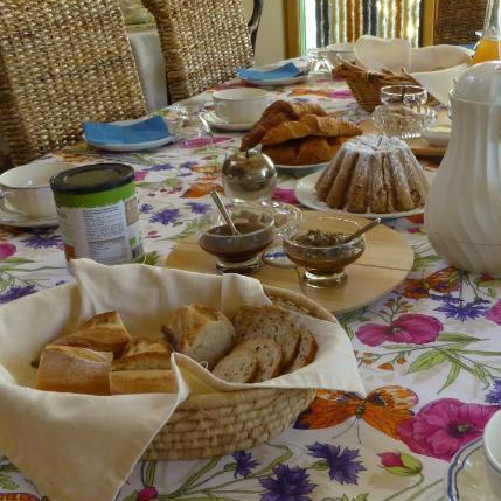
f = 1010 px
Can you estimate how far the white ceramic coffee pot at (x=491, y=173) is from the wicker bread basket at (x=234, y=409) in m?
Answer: 0.510 m
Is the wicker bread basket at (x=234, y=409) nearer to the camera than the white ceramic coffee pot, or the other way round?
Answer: the wicker bread basket
